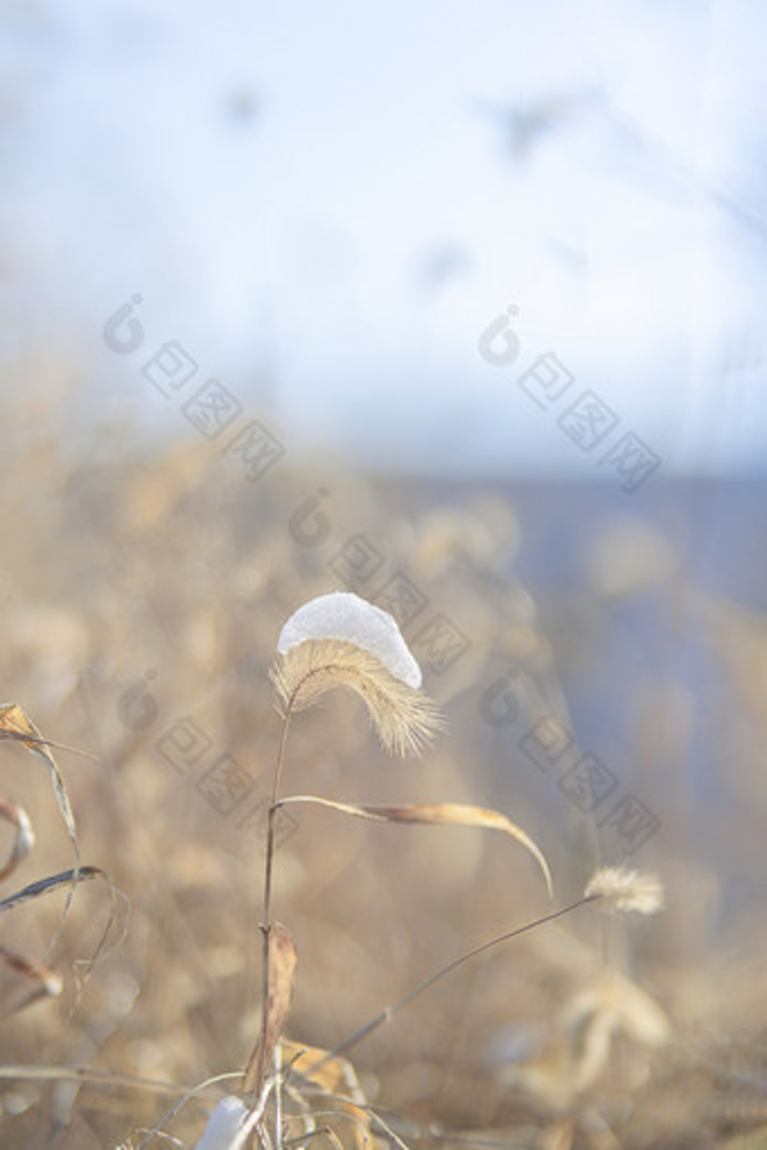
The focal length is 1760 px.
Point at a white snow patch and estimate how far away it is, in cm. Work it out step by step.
Pixel: (353, 630)
Edges: (296, 612), (420, 670)
Apparent span = sqrt((420 - 296)^2 + (670 - 612)^2) = 137 px
True span ≈ 3.8 cm
Depth = focal length * true span / apparent span = 1760 * 3.8 / 137 = 48.8 cm
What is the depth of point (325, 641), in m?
0.49
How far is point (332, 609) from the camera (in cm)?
48.6
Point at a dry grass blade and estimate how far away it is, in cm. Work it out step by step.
Pixel: (436, 819)
Edges: (283, 799), (540, 848)
Apparent span = sqrt((540 - 283)^2 + (848 - 799)^2) = 262 px
True span ≈ 7.3 cm
Depth = focal length * true span / apparent span = 1760 * 7.3 / 262 = 49.0 cm
